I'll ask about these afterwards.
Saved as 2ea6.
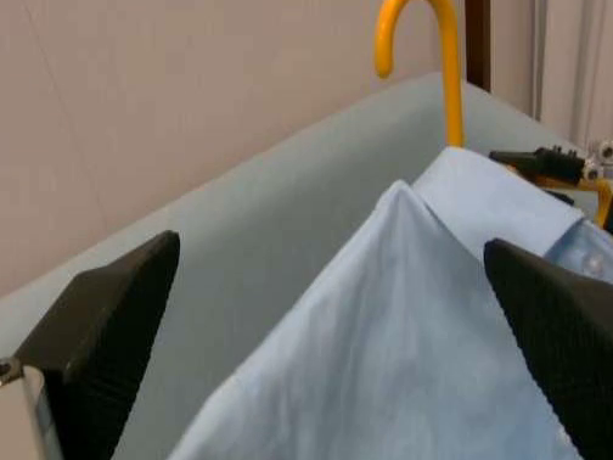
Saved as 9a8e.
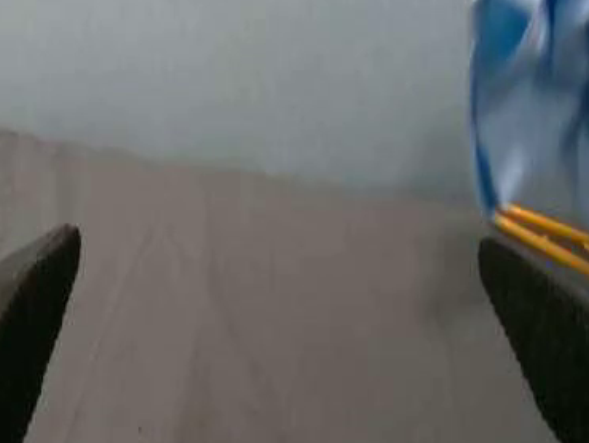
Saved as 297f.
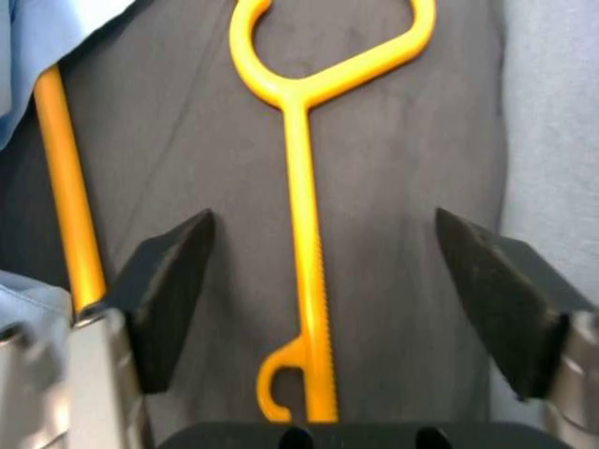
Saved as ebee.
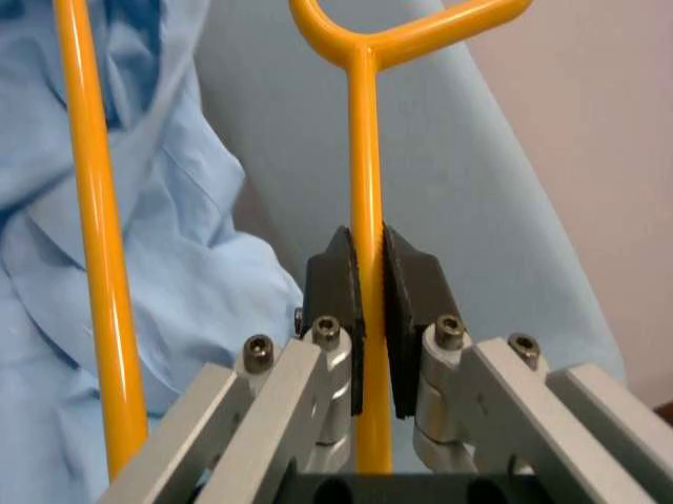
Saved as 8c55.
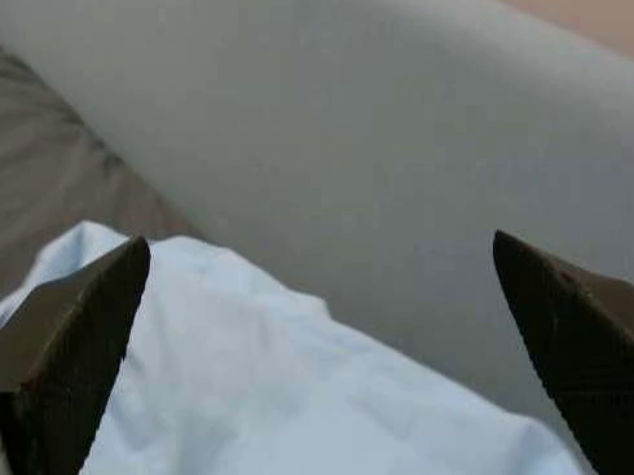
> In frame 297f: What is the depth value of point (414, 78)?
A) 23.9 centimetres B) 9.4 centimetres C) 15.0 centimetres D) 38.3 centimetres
C
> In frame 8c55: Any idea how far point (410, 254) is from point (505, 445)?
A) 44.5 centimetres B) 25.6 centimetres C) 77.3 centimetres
B
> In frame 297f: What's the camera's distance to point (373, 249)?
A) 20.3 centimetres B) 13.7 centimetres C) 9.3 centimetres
B
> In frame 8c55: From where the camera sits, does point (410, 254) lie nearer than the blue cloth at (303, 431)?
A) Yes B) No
B
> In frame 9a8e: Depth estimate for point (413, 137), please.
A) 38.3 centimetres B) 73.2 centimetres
B
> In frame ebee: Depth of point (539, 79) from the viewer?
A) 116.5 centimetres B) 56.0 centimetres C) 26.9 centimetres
B
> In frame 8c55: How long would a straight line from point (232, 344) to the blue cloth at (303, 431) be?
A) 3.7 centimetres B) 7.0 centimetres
B
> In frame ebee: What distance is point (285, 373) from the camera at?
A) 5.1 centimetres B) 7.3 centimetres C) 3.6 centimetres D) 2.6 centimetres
B
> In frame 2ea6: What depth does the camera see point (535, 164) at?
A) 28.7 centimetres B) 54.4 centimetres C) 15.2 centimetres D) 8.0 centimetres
A
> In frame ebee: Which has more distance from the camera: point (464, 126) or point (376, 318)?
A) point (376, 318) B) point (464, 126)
B
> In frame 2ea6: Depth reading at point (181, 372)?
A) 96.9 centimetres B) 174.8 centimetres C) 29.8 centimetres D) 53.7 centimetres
D
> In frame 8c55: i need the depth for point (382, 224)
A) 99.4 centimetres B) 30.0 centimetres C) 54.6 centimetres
C
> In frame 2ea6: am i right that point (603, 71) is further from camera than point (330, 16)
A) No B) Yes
B
